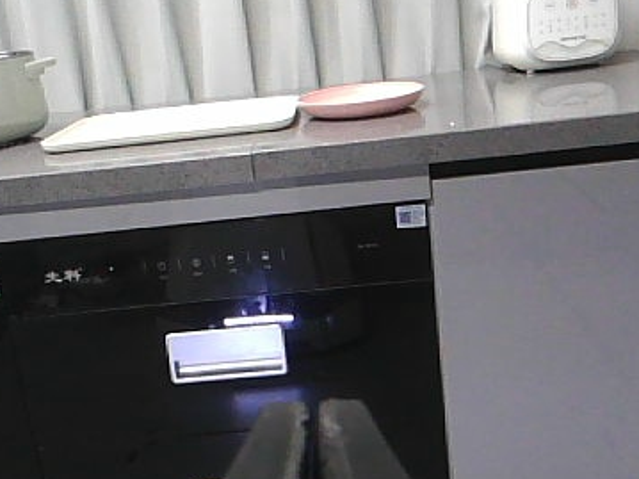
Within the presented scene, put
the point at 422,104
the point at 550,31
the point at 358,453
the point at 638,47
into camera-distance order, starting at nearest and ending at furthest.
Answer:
the point at 358,453 < the point at 422,104 < the point at 550,31 < the point at 638,47

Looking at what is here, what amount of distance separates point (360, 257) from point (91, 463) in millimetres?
505

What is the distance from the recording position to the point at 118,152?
4.079ft

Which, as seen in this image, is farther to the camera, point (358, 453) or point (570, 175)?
point (570, 175)

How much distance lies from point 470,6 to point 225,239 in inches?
31.87

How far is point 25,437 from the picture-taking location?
50.36 inches

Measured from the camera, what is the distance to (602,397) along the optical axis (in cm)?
123.8

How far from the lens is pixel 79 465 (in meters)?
1.294

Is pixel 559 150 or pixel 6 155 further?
pixel 6 155

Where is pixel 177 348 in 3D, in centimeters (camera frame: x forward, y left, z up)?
(123.6, 20.0, -15.3)

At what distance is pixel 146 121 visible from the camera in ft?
4.724

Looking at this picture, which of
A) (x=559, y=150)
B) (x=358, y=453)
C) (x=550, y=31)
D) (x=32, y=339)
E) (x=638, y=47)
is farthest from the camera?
(x=638, y=47)

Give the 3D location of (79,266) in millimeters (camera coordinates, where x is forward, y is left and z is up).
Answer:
(1202, 328, -37)

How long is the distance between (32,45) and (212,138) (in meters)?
0.656

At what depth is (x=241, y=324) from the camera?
4.018 feet

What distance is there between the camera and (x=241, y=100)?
166.8cm

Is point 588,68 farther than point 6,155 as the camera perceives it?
Yes

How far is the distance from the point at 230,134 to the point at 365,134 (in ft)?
0.726

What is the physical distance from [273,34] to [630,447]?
1006 mm

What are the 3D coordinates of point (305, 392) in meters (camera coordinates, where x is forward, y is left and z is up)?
(1.253, 0.020, -0.219)

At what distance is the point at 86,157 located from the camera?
1.226 m

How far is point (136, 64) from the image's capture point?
177.1 centimetres

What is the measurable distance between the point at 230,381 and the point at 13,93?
570mm
